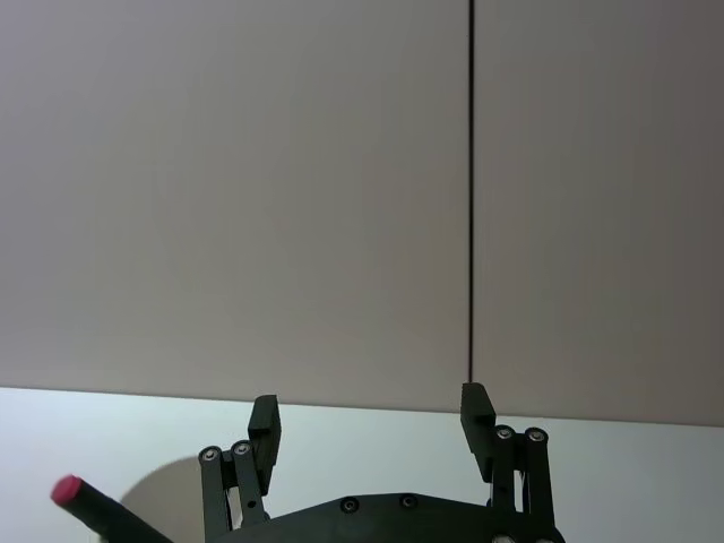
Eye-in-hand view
How far does pixel (46, 270) lie from the point of view of this shot? Answer in mm. Tell me briefly.

557 mm from the camera.

Which is at a greater distance from the camera, pixel (299, 386) or pixel (605, 130)? Tell me briefly.

Pixel (299, 386) is farther.

Which would the camera see as farther away: pixel (114, 295) or pixel (204, 120)? Tell me briefly.

It's pixel (114, 295).

How far back from the lens is pixel (223, 135)? Answer in mm. Tell me briefly.

The camera is 441 mm from pixel (223, 135).

Estimate how far from the lens pixel (289, 85) is. Answer in mm. Tell me briefly.

I'd say 410 mm.

